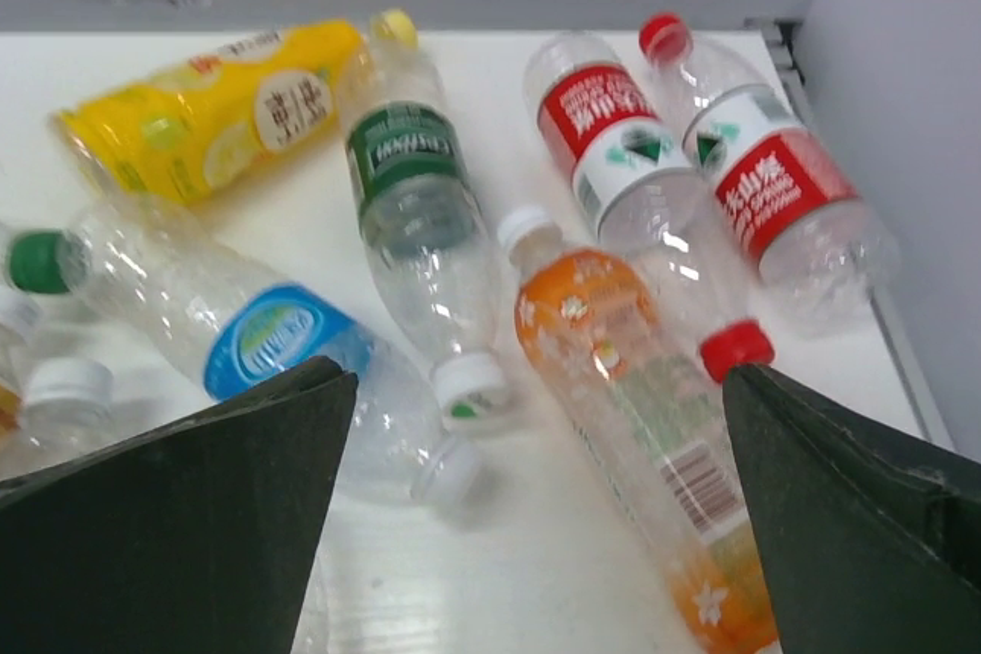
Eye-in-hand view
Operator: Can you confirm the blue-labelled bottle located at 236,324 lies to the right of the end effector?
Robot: No
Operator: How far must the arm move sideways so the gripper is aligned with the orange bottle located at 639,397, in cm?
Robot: right by 3.9
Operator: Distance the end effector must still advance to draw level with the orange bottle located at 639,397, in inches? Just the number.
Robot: 2.2
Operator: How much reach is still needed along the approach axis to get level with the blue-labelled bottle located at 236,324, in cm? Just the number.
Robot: 8.2
